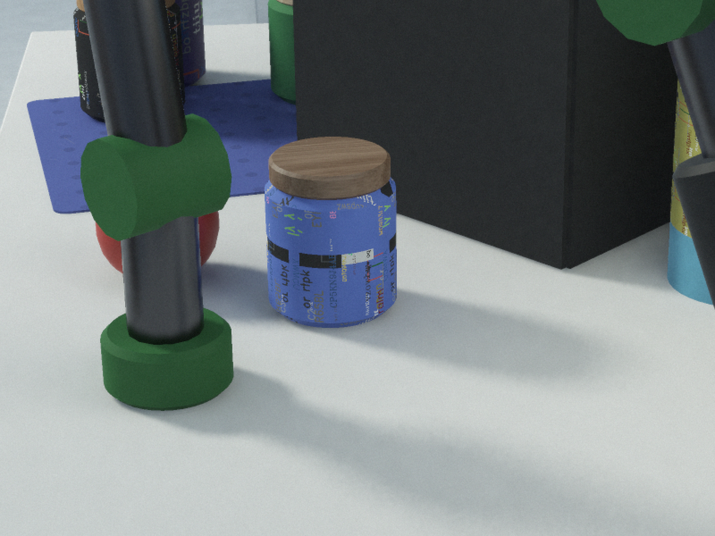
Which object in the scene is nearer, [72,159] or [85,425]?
[85,425]

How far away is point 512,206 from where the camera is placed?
120.0 centimetres

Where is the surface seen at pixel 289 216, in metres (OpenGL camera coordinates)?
(-0.040, 0.030, -1.090)

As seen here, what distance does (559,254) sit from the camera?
1184 millimetres

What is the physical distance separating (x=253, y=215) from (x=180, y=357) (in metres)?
0.291

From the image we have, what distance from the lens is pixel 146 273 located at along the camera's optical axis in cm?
100.3

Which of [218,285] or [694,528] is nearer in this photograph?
[694,528]

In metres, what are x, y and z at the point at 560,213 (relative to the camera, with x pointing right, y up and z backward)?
(0.129, 0.034, -1.172)

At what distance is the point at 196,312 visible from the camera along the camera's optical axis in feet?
3.357

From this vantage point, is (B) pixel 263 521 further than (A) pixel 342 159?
No

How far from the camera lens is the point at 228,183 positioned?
1.000 m

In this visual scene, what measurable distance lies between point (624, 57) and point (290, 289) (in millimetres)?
261

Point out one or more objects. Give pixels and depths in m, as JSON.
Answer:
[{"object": "jar", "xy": [331, 231], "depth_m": 1.085}]

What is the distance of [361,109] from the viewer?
127.4cm

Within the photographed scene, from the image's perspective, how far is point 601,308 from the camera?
3.725 feet

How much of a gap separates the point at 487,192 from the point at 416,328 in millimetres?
140

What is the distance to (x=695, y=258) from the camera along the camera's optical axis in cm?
113.4

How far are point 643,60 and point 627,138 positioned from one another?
52 millimetres
